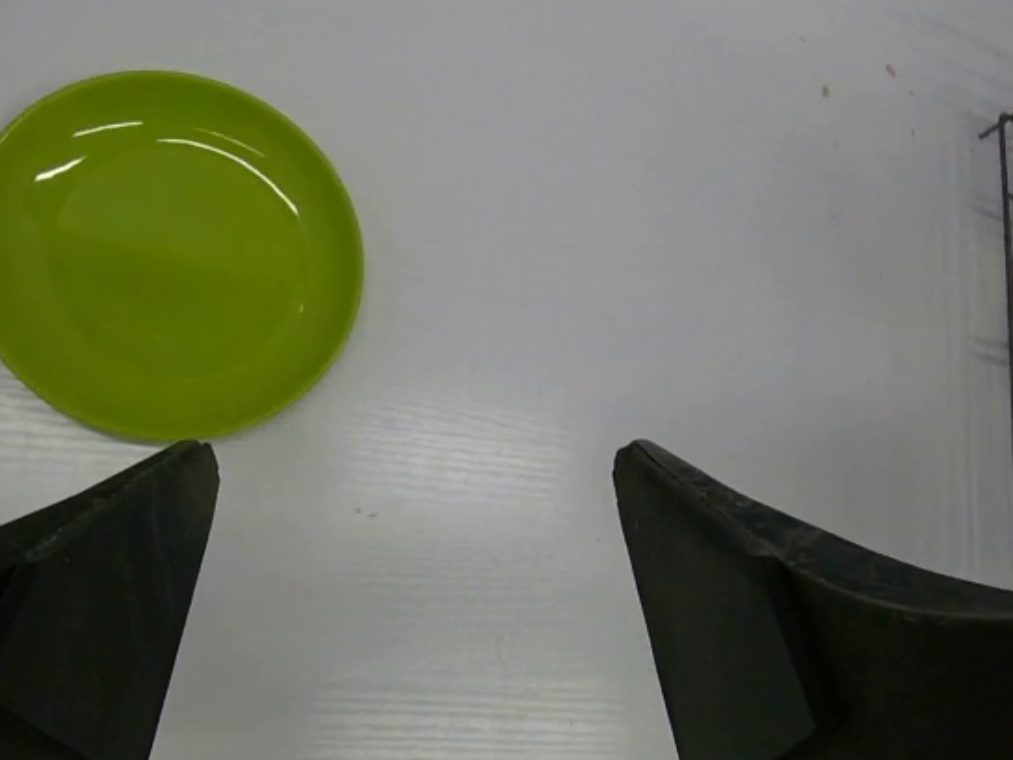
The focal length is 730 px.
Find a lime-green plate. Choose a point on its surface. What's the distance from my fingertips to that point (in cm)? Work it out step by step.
Where the fingertips would meet: at (415, 452), depth ≈ 14.9 cm
Lime-green plate: at (164, 261), depth ≈ 29.6 cm
Ahead = object depth - fingertip depth = 29.6 - 14.9 = 14.7 cm
Right of the fingertips ≈ -10.8 cm
Down from the fingertips ≈ -6.2 cm
Straight-line distance = sqrt(ahead^2 + right^2 + down^2) = sqrt(14.7^2 + (-10.8)^2 + (-6.2)^2) = 19.3 cm
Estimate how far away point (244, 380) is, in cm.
29.8
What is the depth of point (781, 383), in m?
0.417
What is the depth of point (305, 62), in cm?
33.9
